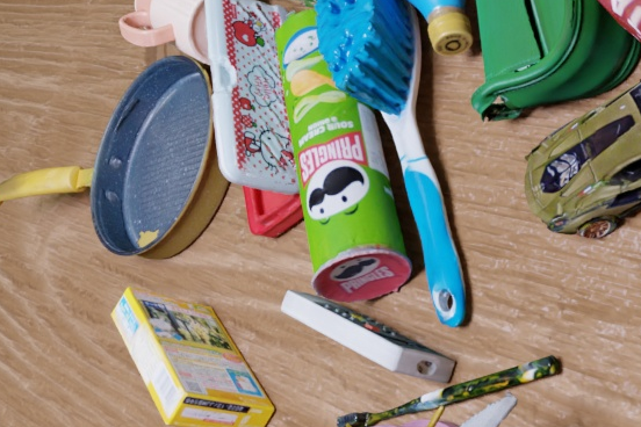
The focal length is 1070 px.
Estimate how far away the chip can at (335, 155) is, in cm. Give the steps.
Opposite edges: (298, 11), (367, 299)
Actual size across the view ~ 22.6 cm
Apparent size = sqrt((367 - 298)**2 + (299 - 11)**2) = 296 px
Distance = focal length * actual size / apparent size = 1070 * 22.6 / 296 = 81.7 cm
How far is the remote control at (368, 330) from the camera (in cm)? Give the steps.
Opposite edges: (284, 295), (450, 379)
Actual size across the view ~ 12.9 cm
Apparent size = sqrt((450 - 284)**2 + (379 - 295)**2) = 186 px
Distance = focal length * actual size / apparent size = 1070 * 12.9 / 186 = 74.2 cm
